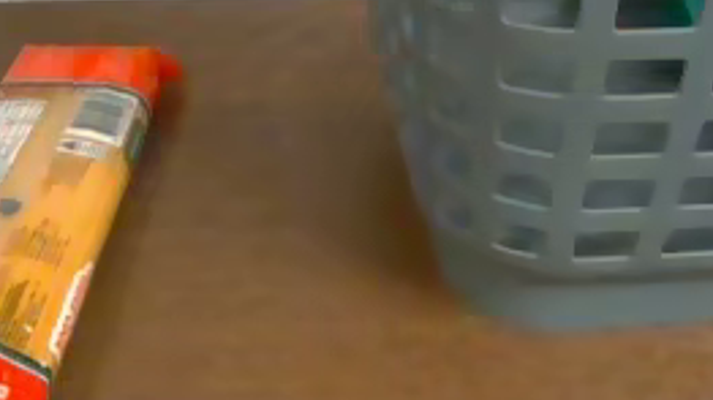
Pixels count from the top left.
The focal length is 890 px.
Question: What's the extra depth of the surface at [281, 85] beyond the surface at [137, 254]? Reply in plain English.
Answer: From the viewpoint, the surface at [281, 85] is farther than the surface at [137, 254] by approximately 12.4 cm.

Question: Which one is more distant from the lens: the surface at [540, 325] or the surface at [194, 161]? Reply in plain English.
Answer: Of the surface at [540, 325] and the surface at [194, 161], the one farther from the camera is the surface at [194, 161].

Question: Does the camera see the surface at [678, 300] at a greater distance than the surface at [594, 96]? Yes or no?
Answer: yes

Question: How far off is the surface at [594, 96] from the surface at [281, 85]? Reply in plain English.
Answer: From the surface at [281, 85] to the surface at [594, 96] it is 26.6 cm.

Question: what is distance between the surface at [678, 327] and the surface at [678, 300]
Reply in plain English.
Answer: The Euclidean distance from the surface at [678, 327] to the surface at [678, 300] measures 1.3 cm.

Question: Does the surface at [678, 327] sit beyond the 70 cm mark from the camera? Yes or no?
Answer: no

